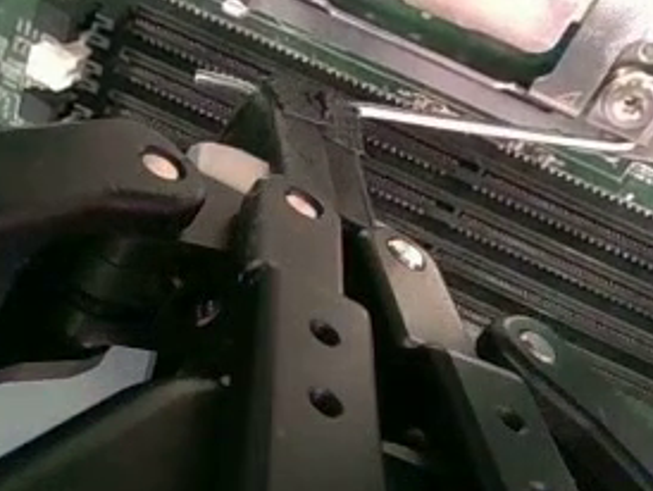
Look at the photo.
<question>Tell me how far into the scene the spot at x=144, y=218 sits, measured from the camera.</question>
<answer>104 millimeters</answer>
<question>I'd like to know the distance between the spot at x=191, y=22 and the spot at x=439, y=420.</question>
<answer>100 millimeters</answer>
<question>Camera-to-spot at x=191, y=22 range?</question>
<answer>171 millimeters</answer>
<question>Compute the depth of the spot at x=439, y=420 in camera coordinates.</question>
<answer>97 millimeters</answer>
